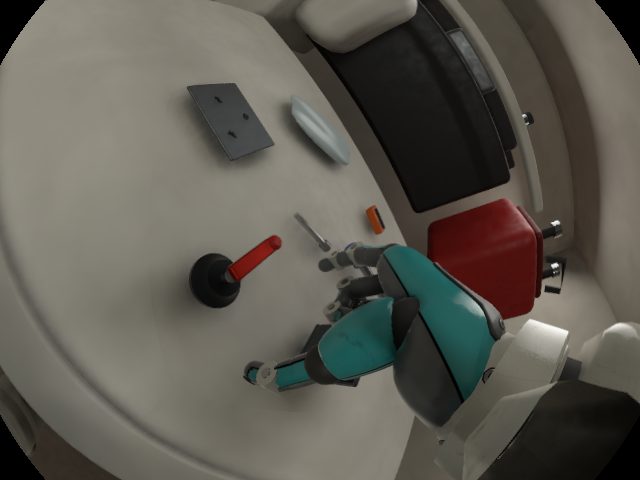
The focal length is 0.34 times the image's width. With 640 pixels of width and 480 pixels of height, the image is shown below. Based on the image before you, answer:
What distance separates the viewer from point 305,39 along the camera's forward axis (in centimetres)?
101.9

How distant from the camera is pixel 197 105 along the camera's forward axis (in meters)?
0.29

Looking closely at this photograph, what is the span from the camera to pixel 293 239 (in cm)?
43.5

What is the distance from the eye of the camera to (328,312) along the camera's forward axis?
0.317 feet

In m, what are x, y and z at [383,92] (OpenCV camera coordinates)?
(0.361, -0.839, 1.019)

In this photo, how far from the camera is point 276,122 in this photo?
0.50 metres

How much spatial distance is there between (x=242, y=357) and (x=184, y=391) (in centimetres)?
10.4

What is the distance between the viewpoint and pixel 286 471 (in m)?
0.23

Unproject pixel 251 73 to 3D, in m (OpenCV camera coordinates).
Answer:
(-0.191, -0.464, 0.469)

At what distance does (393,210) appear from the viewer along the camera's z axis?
8.520 ft

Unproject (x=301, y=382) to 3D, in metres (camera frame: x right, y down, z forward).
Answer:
(-0.006, 0.048, 0.063)

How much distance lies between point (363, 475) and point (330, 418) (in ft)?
1.01

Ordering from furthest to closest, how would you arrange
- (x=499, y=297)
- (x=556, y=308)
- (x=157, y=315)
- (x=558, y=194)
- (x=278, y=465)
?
1. (x=558, y=194)
2. (x=556, y=308)
3. (x=499, y=297)
4. (x=278, y=465)
5. (x=157, y=315)

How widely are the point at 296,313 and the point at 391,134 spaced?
116.4cm

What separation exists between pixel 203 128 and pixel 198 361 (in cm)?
37.8

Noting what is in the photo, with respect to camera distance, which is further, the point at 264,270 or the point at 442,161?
the point at 442,161

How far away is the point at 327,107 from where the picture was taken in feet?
2.58

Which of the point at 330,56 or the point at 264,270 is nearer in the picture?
the point at 264,270

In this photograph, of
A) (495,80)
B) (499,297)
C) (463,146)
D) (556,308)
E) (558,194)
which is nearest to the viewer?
(495,80)

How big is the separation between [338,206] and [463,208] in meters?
2.28

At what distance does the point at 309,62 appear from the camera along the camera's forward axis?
196.0cm

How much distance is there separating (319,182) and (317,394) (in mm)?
502

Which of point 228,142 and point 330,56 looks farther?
point 330,56
